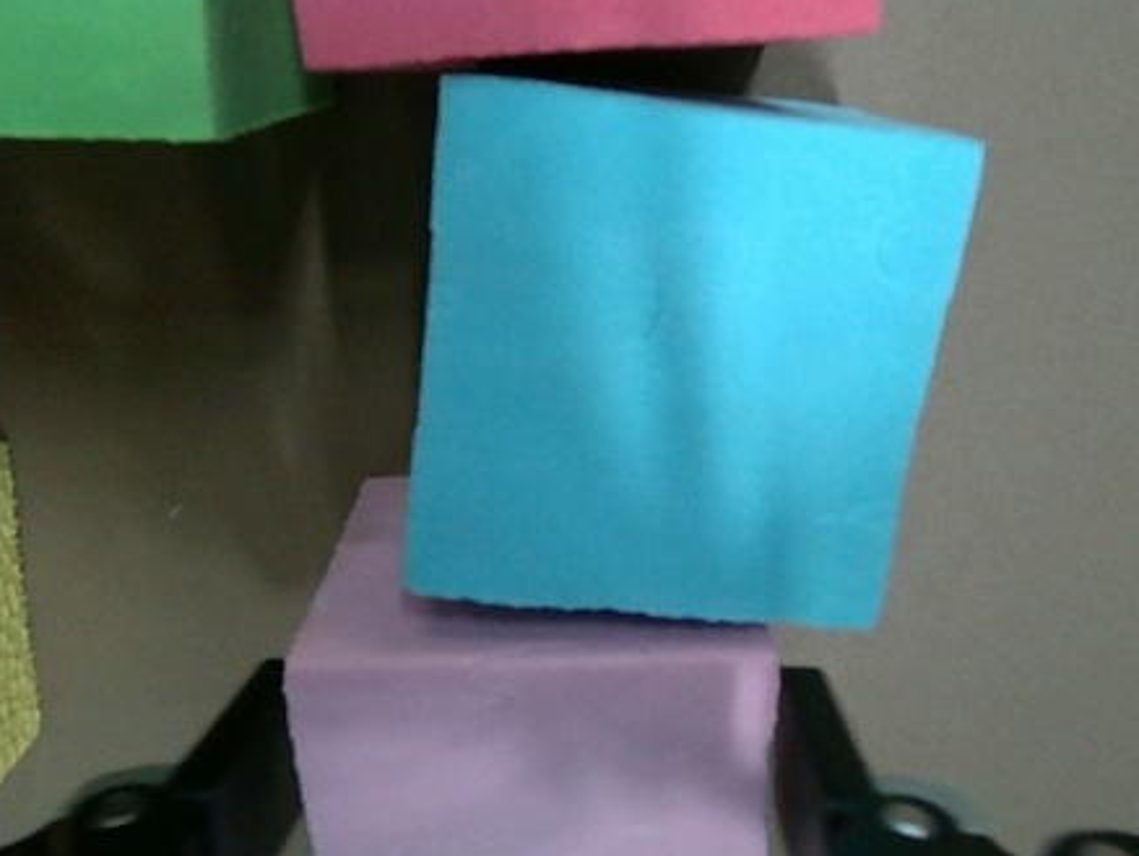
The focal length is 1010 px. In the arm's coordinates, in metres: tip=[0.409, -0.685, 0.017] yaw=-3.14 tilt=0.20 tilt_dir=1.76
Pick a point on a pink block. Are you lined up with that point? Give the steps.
Pink block: at (536, 781)
Where the gripper would land: (543, 738)
Gap right in the image ≈ 0.001 m
Gap up in the image ≈ 0.014 m (measured parallel to the ground, though from here the point appears below the landing spot)
Image right, in the arm's axes = (cos(yaw), sin(yaw)) = (cos(-3.14), sin(-3.14)) = (-1.000, -0.002)
Image up, in the arm's axes = (-sin(yaw), cos(yaw)) = (0.002, -1.000)
Move = gap right × image right + gap up × image up = 0.001 × (-1.000, -0.002) + 0.014 × (0.002, -1.000) = (-0.001, -0.014) m
New position = tip + move = (0.409, -0.685) + (-0.001, -0.014) = (0.408, -0.699) m
Distance to move = √((-0.001)² + (-0.014)²) = 0.014 m
Lined up (within 0.02 m)? 0.014 < 0.02, so yes
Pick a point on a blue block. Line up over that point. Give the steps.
Blue block: at (693, 295)
Where the gripper would land: (543, 738)
Gap right in the image ≈ 0.020 m
Gap up in the image ≈ 0.081 m
Image right, in the arm's axes = (cos(yaw), sin(yaw)) = (cos(-3.14), sin(-3.14)) = (-1.000, -0.002)
Image up, in the arm's axes = (-sin(yaw), cos(yaw)) = (0.002, -1.000)
Move = gap right × image right + gap up × image up = 0.020 × (-1.000, -0.002) + 0.081 × (0.002, -1.000) = (-0.020, -0.081) m
New position = tip + move = (0.409, -0.685) + (-0.020, -0.081) = (0.389, -0.766) m
Distance to move = √((-0.020)² + (-0.081)²) = 0.083 m
Lined up already (within 0.02 m)? 0.083 ≥ 0.02, so no
